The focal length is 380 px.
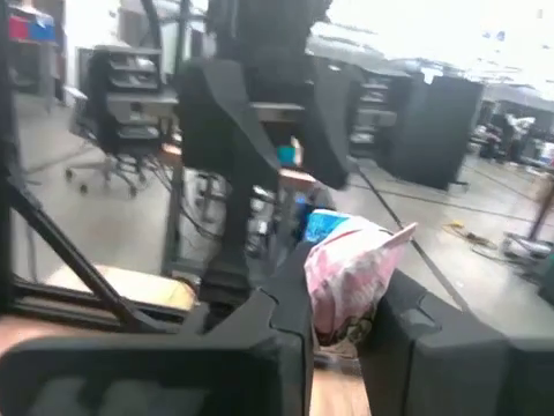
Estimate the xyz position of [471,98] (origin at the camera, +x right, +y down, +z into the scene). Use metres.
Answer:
(2.632, -1.476, 4.890)

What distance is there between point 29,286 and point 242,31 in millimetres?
659

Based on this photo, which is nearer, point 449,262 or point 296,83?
point 296,83

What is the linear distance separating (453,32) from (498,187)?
2.182 metres

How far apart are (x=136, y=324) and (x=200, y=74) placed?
0.556 metres

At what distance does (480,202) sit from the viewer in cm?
517.4

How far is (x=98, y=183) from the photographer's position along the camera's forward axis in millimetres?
3491

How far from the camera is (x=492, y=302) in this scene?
287.4 cm

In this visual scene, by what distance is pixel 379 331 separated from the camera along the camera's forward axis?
3.01 inches

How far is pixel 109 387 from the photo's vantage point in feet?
0.116

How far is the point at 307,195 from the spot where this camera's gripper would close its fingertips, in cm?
264.4

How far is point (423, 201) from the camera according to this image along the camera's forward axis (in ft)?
16.595

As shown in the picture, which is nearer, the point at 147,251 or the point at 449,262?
the point at 147,251

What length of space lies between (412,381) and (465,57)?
5710 millimetres

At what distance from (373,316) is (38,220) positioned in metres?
0.629

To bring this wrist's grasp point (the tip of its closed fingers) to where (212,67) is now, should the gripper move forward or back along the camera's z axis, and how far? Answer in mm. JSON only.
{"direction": "forward", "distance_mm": 84}

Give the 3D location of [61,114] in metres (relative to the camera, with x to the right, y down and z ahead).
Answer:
(-3.173, -1.375, 5.628)

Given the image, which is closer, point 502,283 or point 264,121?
point 264,121

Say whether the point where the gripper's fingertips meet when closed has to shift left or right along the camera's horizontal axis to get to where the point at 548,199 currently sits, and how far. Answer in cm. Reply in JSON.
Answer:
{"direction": "right", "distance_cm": 289.4}

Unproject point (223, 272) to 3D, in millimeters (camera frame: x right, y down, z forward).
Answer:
(-85, 102, 601)

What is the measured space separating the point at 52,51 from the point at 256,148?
5.887 metres

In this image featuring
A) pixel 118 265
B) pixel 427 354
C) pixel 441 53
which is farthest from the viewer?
pixel 441 53

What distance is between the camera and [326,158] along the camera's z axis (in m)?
0.184

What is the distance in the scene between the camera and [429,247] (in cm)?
366.0

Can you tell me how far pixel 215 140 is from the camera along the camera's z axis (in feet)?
0.656

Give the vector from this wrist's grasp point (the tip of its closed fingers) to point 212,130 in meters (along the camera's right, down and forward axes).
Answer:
(-0.049, -0.059, 0.090)

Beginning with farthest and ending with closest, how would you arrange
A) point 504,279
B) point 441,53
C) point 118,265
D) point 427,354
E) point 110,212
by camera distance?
point 441,53
point 504,279
point 110,212
point 118,265
point 427,354
